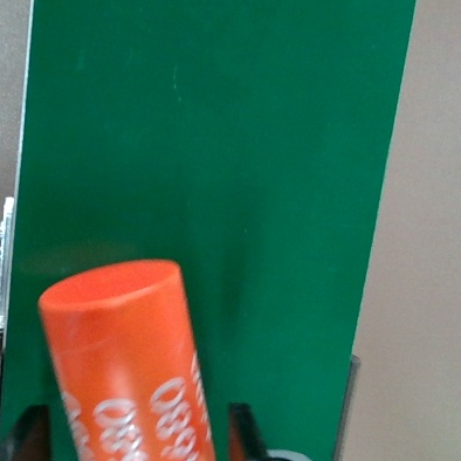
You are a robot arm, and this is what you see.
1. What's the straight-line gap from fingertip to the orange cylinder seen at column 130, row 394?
Roughly 4.3 cm
